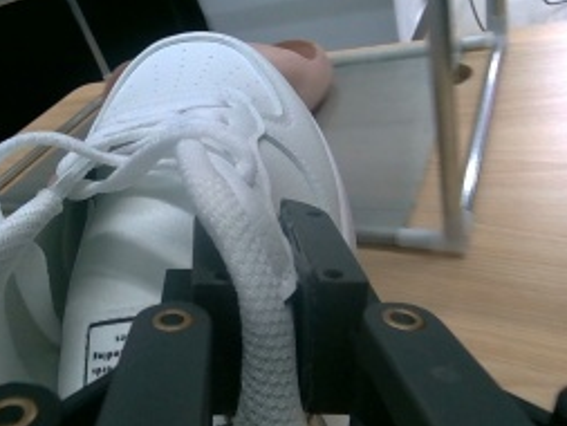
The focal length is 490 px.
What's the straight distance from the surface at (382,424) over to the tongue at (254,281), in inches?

1 inch.

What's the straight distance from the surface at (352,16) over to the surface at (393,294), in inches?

66 inches.

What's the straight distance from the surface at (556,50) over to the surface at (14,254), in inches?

18 inches.

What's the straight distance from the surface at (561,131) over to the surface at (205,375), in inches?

14 inches.

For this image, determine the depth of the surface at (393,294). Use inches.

11 inches.

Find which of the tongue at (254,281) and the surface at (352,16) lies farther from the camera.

The surface at (352,16).

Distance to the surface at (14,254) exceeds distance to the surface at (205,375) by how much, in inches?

1 inch.

